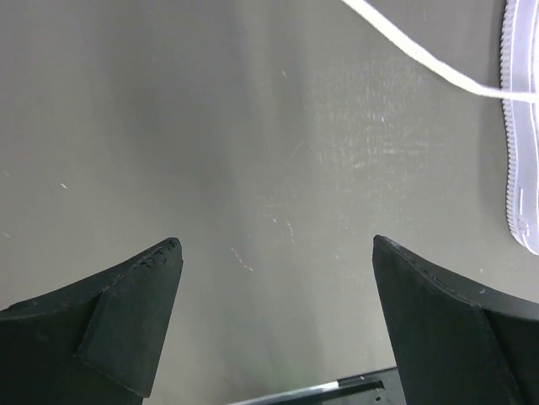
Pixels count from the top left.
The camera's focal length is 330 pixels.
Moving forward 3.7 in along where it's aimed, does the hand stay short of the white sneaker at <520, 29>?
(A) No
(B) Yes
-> (B)
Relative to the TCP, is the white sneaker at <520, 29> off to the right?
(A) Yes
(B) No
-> (A)
